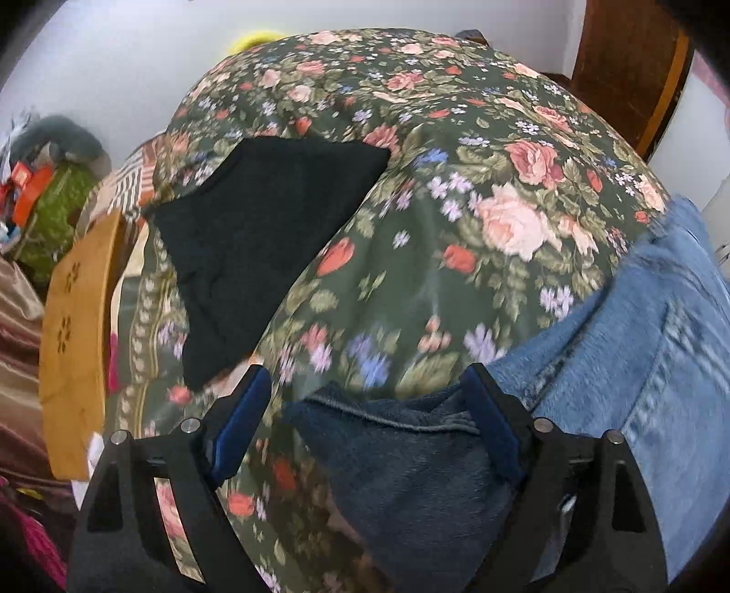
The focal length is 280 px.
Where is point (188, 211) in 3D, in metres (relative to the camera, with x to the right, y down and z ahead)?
(-0.209, -0.097, 0.272)

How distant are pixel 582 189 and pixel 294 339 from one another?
255 millimetres

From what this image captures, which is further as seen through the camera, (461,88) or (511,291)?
(461,88)

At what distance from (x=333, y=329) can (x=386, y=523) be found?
103mm

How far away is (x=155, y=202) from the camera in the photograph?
31.4cm

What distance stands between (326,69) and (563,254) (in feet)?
1.409

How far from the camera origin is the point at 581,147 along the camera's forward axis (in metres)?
0.217

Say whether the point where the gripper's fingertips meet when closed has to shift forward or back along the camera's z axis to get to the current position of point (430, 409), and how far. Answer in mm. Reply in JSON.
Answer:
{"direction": "back", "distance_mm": 23}

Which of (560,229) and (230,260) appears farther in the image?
(230,260)

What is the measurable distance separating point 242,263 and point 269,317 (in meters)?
0.068

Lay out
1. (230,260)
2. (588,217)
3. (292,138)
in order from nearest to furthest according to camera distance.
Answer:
1. (588,217)
2. (230,260)
3. (292,138)

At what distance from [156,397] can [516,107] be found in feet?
1.593

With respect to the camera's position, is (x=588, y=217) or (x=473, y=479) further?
(x=588, y=217)

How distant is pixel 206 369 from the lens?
197 millimetres

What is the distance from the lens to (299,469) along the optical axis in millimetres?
120

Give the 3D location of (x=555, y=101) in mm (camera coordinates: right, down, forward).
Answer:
(273, -279, 261)

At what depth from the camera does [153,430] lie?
169 mm

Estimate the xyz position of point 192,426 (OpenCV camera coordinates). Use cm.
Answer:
(-5.2, 4.0, 6.6)

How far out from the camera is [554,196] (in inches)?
6.53

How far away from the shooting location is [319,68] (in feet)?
1.110

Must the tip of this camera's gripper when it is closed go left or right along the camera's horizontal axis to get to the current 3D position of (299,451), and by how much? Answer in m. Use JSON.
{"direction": "left", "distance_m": 0.033}

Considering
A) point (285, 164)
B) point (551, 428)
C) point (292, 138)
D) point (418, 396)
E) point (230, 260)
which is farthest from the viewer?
point (292, 138)

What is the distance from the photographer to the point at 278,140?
31.8cm

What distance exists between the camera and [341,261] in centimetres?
18.0

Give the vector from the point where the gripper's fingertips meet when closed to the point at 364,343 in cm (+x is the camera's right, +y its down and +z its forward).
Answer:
(-0.1, -1.1, 0.6)

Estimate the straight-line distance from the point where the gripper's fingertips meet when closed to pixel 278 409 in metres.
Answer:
0.059

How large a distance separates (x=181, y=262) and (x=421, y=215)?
237 millimetres
